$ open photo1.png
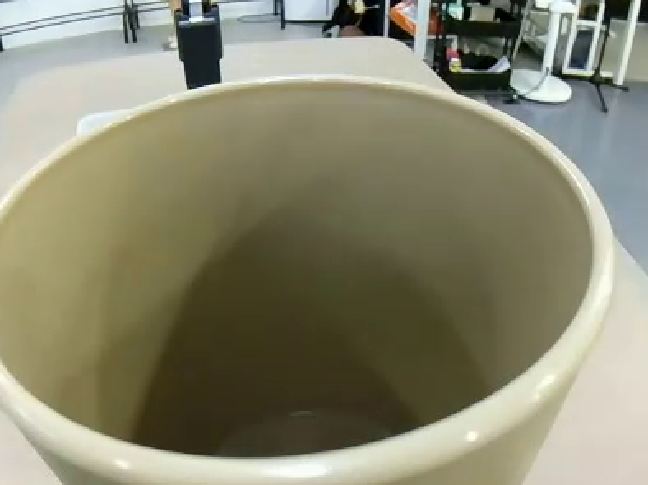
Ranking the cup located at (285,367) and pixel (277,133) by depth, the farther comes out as the cup located at (285,367).
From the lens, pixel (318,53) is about 839 millimetres away.
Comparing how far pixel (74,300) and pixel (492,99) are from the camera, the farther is pixel (492,99).
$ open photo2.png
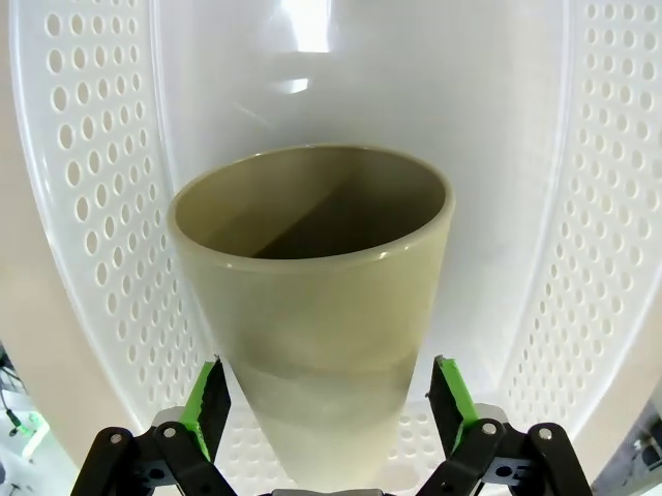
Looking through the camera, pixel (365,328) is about 95 millimetres away.
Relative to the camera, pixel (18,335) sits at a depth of 210 millimetres.
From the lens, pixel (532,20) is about 139 millimetres away.
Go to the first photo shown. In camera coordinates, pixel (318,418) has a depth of 162 millimetres.
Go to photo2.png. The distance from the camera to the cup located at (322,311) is 88 millimetres.
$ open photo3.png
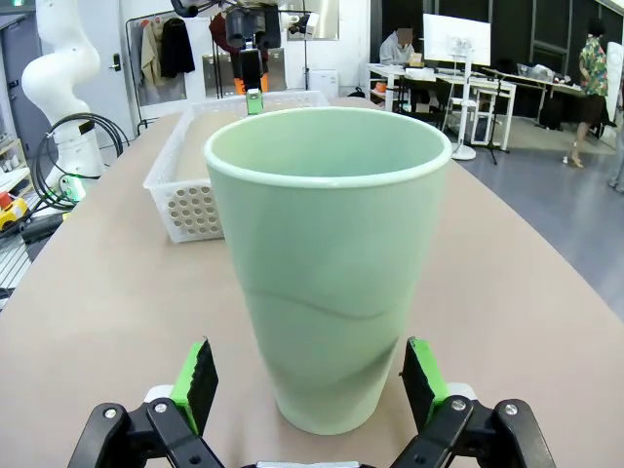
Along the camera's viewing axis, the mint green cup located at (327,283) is 103 millimetres out.
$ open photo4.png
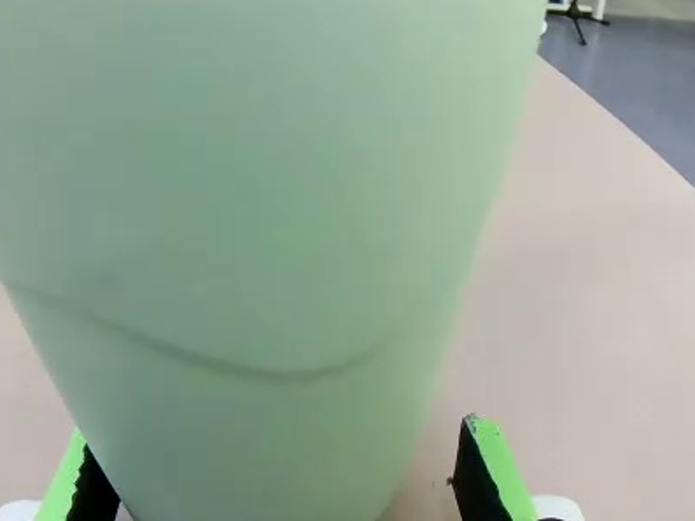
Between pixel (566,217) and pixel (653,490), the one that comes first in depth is pixel (653,490).
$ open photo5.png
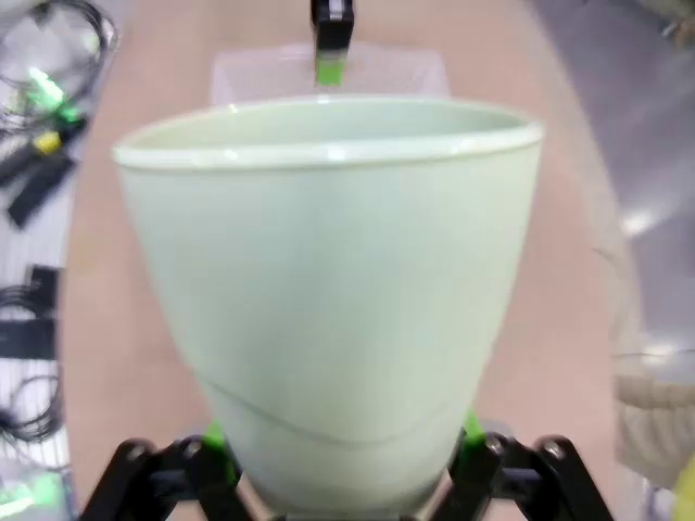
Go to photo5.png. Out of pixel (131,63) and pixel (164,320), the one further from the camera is pixel (131,63).
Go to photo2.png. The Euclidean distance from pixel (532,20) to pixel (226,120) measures 159 millimetres.
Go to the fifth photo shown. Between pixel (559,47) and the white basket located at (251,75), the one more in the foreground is the white basket located at (251,75).
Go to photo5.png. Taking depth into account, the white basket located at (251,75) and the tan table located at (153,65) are 194 millimetres apart.
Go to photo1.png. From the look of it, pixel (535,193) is 98 millimetres from the camera.
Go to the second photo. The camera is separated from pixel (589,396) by 138 millimetres.
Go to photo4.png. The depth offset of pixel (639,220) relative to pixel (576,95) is -103 millimetres.
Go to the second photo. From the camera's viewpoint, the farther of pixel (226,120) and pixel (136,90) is pixel (226,120).
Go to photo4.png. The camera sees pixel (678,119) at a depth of 2296 millimetres.
